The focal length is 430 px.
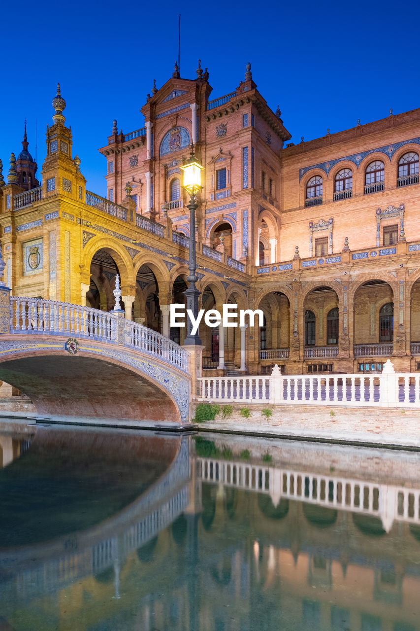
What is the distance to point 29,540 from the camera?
4.90 m

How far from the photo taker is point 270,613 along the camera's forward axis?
3412 mm

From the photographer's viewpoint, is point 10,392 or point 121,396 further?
point 10,392

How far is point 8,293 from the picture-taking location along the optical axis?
9.21 m

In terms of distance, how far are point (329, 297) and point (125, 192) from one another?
1614 centimetres

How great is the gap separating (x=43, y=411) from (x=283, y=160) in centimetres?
2307

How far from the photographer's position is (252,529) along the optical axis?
528 cm

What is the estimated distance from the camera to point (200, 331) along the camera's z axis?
2611 cm

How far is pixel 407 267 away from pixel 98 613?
22.1 m

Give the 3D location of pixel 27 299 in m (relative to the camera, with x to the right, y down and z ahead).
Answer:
(-4.07, -0.36, 9.61)

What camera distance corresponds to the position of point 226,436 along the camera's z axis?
12.9 m

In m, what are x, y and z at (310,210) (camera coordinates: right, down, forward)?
(6.80, -7.05, 29.00)

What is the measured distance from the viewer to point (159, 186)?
29.6 m

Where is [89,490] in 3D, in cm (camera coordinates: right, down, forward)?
(-198, 288, 711)

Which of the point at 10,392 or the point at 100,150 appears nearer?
the point at 10,392

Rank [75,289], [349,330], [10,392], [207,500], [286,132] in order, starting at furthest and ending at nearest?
[286,132], [349,330], [10,392], [75,289], [207,500]

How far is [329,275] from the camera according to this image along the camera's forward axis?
24109 mm

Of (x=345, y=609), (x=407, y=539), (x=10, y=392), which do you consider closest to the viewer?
(x=345, y=609)

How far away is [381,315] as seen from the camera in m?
26.0

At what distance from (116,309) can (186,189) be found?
14.5ft

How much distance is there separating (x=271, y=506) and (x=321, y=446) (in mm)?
4942

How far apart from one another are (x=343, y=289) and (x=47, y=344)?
1758 centimetres

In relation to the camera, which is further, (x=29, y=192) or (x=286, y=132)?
(x=286, y=132)
